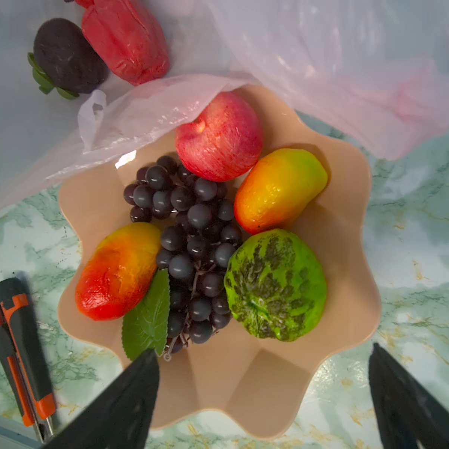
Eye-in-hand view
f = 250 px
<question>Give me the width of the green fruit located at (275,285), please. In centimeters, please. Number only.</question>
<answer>6.6</answer>
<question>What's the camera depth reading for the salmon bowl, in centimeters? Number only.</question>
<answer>18.3</answer>
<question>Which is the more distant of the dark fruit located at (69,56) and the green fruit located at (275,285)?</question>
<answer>dark fruit</answer>
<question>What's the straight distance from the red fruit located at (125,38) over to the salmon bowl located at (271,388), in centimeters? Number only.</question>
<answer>29.9</answer>
